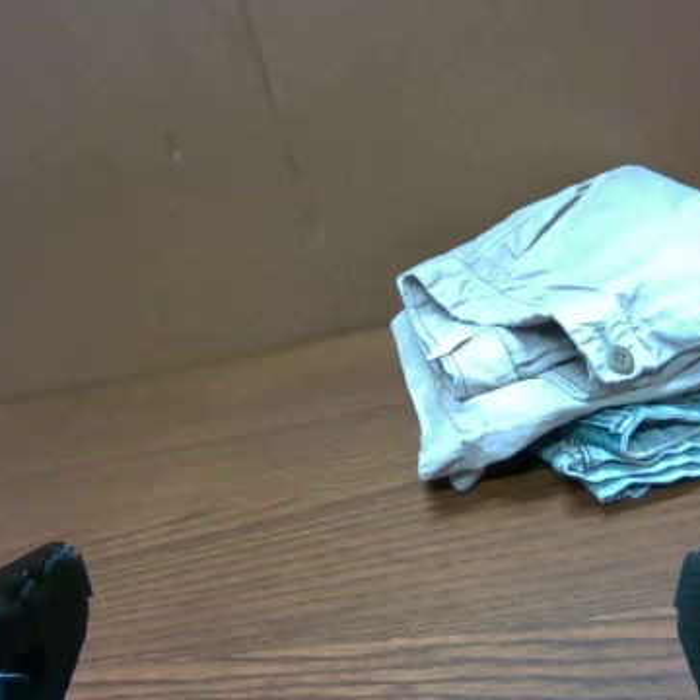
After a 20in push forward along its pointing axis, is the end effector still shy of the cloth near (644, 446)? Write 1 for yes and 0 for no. 0
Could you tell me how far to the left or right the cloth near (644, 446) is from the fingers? 5.5in right.
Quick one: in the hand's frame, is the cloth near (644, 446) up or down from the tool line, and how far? 4.6in down.
